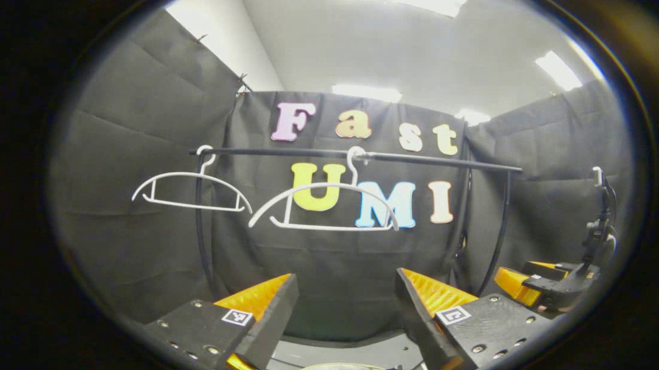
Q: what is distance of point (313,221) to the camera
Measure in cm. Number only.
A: 108.9
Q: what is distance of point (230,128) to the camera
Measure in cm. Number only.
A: 114.0
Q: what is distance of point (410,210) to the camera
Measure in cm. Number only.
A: 106.8
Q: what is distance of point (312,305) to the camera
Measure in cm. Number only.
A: 96.6
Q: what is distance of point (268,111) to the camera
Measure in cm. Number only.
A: 116.5
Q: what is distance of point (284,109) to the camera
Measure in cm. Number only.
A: 117.4
